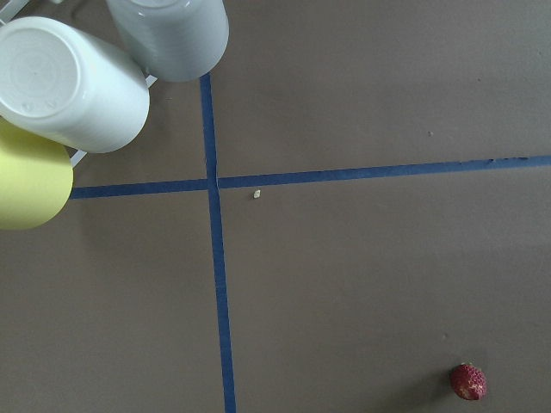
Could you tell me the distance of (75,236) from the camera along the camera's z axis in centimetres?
34.9

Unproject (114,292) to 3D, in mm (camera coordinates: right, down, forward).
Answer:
(-141, 74, 352)

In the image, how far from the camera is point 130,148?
35.2 cm

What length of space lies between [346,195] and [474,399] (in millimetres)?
208

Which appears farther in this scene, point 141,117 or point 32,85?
point 141,117

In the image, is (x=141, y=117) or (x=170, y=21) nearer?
(x=170, y=21)

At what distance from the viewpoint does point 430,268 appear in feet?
1.23

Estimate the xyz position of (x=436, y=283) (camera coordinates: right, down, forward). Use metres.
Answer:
(0.151, 0.070, 0.375)

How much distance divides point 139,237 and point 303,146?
0.17m

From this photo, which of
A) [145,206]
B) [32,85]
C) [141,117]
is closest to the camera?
[32,85]

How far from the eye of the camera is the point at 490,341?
1.244ft

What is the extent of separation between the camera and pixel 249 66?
360 mm

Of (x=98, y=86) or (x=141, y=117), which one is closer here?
(x=98, y=86)

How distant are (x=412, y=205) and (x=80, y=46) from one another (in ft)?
0.97

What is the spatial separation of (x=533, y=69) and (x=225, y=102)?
11.63 inches

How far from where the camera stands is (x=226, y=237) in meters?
0.36

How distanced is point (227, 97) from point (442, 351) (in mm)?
307

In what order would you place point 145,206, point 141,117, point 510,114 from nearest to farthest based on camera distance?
point 141,117 → point 145,206 → point 510,114

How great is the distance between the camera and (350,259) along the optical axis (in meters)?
0.37

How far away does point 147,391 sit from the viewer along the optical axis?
1.161ft

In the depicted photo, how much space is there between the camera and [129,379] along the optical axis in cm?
35.3

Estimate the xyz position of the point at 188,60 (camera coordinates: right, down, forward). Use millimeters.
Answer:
(-56, -95, 258)

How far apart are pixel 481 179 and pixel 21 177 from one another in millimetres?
370
